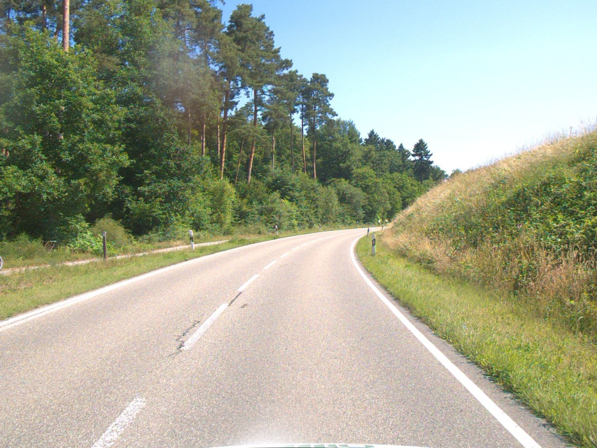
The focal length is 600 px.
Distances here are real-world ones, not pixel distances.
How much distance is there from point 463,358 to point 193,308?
4864 mm

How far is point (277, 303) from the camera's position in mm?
10862

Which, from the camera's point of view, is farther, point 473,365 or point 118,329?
point 118,329

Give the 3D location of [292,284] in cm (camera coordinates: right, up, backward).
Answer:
(-14, -136, -1422)

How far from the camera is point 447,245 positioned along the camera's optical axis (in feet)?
63.0

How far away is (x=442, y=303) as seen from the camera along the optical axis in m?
9.81

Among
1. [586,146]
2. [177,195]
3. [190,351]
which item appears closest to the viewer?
[190,351]

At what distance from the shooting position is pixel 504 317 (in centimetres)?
943

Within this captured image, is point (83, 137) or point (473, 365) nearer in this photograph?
point (473, 365)

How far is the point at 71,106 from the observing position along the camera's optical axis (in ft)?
95.5

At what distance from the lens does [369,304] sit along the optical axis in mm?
10992

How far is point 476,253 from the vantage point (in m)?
15.6

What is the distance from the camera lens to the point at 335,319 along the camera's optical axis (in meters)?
9.41

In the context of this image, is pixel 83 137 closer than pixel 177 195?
Yes

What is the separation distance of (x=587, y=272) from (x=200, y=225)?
4950cm

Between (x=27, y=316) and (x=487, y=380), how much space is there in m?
6.81

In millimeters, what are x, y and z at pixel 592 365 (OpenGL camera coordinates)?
(3046, -1393, -6268)

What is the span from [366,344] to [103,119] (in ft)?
82.6

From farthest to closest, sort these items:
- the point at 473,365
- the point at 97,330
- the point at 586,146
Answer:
the point at 586,146 → the point at 97,330 → the point at 473,365

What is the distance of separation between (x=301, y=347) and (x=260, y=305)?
11.5ft

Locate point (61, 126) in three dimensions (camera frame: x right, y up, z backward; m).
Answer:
(-10.94, 4.26, -27.66)

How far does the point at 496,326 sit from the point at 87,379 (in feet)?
17.6

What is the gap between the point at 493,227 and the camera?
52.3 ft
